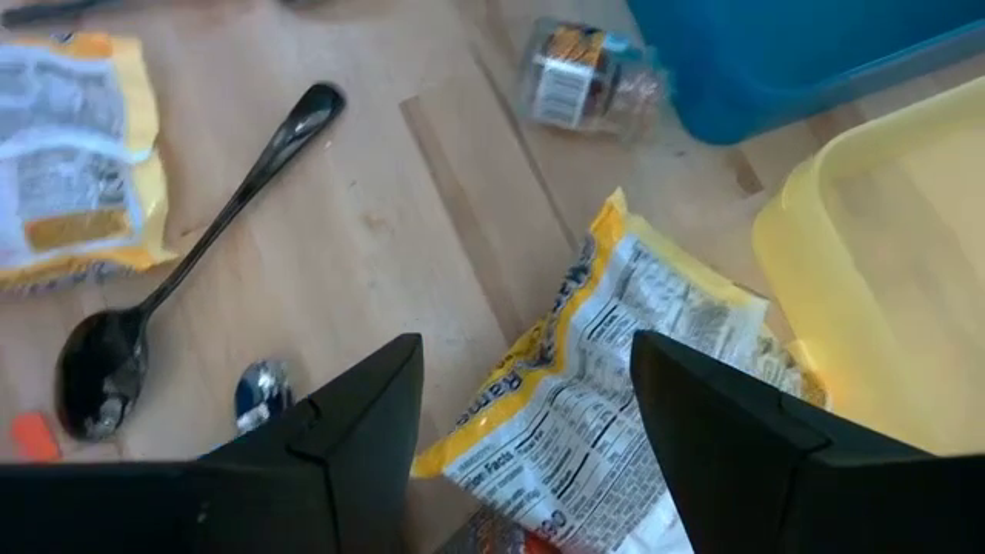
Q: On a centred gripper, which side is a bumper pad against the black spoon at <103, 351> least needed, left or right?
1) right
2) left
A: 1)
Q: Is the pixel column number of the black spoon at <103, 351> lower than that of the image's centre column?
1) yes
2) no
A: 1)
